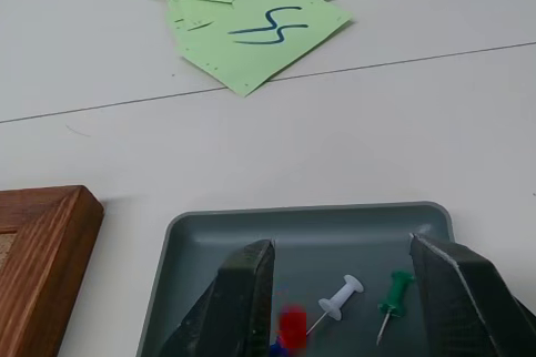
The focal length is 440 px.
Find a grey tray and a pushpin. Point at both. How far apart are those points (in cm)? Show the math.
Grey tray: pixel (342, 238), depth ≈ 16.0 cm
Pushpin: pixel (332, 305), depth ≈ 14.3 cm
Difference across the image ≈ 2.1 cm
Depth difference = 16.0 − 14.3 = 1.7 cm
Distance = √(difference across the image² + depth difference²) = √(2.1² + 1.7²) = 2.7 cm
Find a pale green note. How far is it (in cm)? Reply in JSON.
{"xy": [251, 44], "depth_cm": 23.5}
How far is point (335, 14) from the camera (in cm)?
24.3
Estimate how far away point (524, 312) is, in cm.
6.6
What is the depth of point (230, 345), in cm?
6.1
